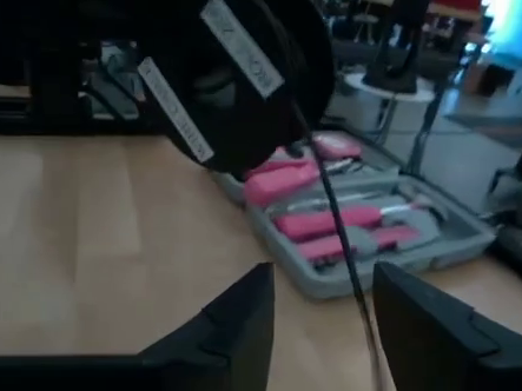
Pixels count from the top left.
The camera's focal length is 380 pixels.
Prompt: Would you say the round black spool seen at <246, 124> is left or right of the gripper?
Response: Left, no doubt.

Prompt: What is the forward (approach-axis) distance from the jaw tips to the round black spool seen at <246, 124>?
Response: Around 4.0 cm forward.

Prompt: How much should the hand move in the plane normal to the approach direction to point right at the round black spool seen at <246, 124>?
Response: Go 2.5 cm left and 3.8 cm up.

